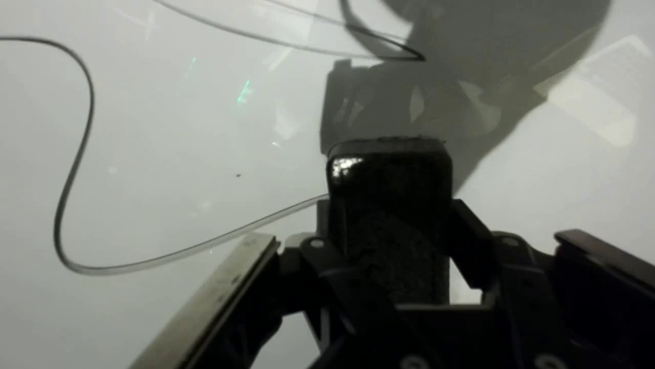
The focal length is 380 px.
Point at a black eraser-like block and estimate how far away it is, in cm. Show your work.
Pixel: (389, 179)
Endpoints: (328, 220), (446, 220)
Size in pixels = 446 − 328 = 118 px
Real size ≈ 4.7 cm
Distance from the camera = focal length × real size ÷ size in pixels = 380 × 4.7 ÷ 118 = 15.1 cm
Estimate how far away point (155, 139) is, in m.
0.268
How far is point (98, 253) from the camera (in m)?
0.288
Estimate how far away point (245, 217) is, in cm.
28.3
